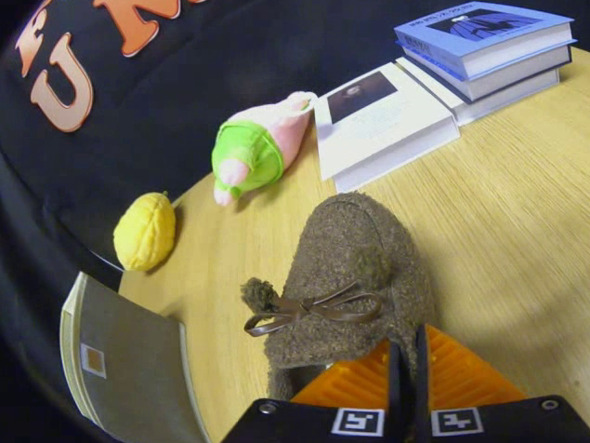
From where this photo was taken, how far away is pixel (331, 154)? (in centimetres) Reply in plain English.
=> In this image, the depth of pixel (331, 154) is roughly 34.3cm.
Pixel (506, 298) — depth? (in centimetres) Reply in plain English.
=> Seen from the camera, pixel (506, 298) lies at a depth of 16.7cm.
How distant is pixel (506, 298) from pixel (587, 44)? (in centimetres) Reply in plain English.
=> A straight line from pixel (587, 44) to pixel (506, 298) would be 84.1cm long.
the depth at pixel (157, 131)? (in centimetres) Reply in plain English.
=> By my estimate, pixel (157, 131) is 69.8cm from the camera.
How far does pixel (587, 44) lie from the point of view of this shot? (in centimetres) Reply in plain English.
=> The distance between the camera and pixel (587, 44) comes out to 36.9cm.
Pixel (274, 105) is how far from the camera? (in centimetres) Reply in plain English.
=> Measured from the camera, pixel (274, 105) is 38.5cm away.
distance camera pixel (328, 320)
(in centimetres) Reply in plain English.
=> From where the picture was taken, pixel (328, 320) is about 13.0cm away.
